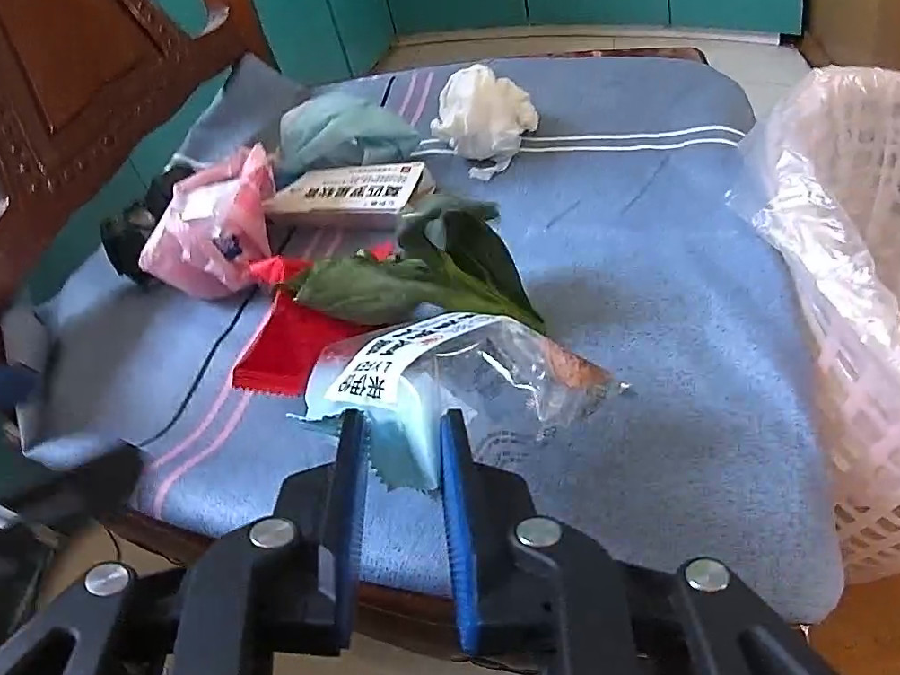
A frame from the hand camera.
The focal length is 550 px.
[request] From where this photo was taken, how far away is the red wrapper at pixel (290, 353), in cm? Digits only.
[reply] 21.1
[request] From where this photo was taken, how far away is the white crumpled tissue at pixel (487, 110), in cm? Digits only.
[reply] 30.3
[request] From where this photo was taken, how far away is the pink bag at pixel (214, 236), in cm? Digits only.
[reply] 26.1
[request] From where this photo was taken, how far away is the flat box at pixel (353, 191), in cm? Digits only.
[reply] 30.1
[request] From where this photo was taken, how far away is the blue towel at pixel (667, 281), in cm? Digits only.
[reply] 22.4
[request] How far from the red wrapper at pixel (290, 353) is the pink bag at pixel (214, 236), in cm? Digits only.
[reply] 8.6
